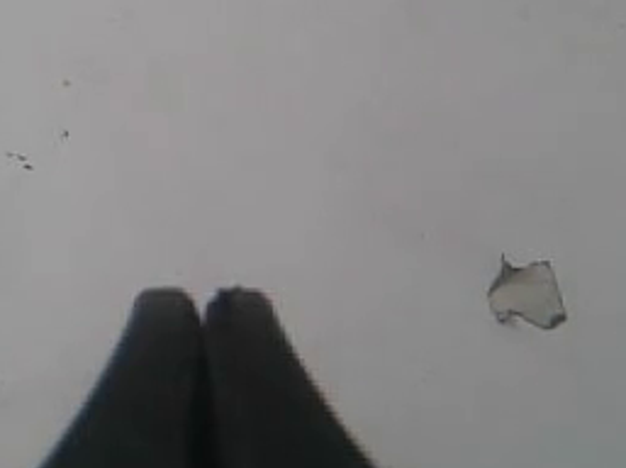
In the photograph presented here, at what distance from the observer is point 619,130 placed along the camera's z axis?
1.242 feet

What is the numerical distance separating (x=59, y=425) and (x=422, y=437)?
84 millimetres

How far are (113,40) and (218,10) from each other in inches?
1.47

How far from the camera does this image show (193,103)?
0.34 m

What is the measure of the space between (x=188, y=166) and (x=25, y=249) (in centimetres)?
5.3

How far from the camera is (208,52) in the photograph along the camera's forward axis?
35.9 cm

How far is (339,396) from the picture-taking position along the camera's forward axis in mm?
296

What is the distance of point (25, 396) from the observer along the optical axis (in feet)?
0.91

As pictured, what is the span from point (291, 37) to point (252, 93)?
0.096ft

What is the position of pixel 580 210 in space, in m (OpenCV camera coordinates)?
(0.075, -0.007, 0.353)

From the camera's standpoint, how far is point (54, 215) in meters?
0.31

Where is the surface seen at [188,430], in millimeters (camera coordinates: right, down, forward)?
(-9, 14, 92)

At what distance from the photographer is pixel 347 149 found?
1.136ft

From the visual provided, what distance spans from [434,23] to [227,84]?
0.08 metres

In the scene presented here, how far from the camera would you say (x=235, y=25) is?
0.37 metres

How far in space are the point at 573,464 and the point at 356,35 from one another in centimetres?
14.6

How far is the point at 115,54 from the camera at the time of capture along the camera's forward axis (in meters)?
0.35

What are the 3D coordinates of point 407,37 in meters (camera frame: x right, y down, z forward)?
(0.031, -0.062, 0.383)
